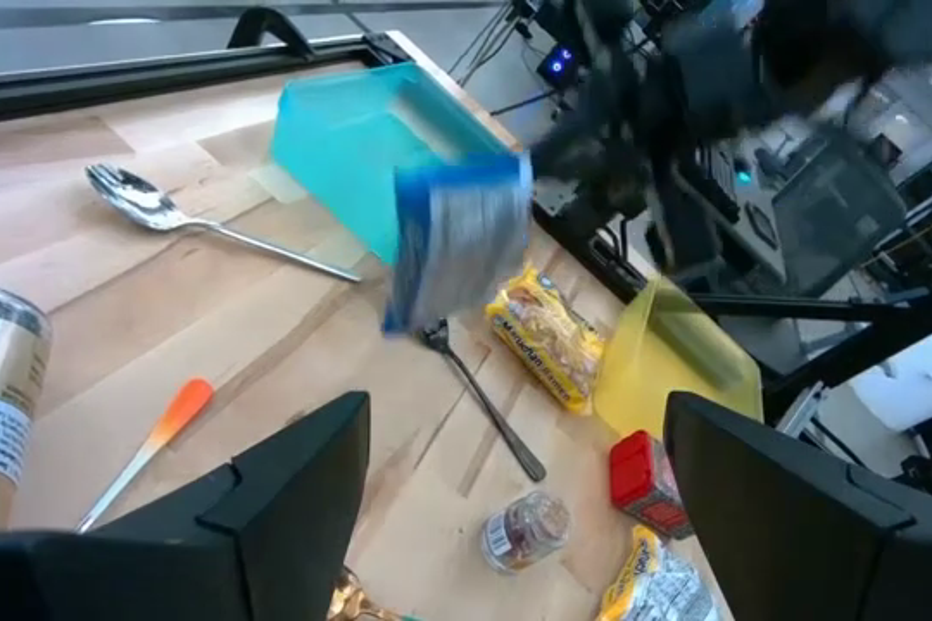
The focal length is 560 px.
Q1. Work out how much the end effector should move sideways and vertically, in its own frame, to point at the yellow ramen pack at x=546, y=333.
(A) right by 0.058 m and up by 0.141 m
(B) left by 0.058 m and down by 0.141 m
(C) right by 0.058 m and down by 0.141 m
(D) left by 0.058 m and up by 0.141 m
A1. (C) right by 0.058 m and down by 0.141 m

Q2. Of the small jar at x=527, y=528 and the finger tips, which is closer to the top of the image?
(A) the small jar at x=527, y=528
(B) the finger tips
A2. (B) the finger tips

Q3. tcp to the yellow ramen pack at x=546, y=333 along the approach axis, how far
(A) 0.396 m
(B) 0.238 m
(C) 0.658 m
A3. (A) 0.396 m

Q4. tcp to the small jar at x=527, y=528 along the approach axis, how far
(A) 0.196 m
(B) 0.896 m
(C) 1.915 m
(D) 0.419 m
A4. (A) 0.196 m

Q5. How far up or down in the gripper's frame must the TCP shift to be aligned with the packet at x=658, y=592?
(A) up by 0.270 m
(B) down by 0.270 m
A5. (B) down by 0.270 m

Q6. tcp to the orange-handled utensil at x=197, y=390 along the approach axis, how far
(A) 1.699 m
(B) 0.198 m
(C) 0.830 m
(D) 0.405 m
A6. (B) 0.198 m

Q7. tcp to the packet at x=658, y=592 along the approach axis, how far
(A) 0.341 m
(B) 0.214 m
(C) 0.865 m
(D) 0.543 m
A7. (B) 0.214 m

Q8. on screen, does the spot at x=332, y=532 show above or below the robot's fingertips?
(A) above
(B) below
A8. (B) below

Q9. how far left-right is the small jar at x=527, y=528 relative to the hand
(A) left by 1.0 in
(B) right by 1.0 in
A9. (B) right by 1.0 in

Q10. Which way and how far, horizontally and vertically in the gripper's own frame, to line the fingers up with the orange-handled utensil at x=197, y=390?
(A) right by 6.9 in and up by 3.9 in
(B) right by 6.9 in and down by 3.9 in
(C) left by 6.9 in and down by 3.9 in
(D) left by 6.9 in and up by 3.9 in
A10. (C) left by 6.9 in and down by 3.9 in

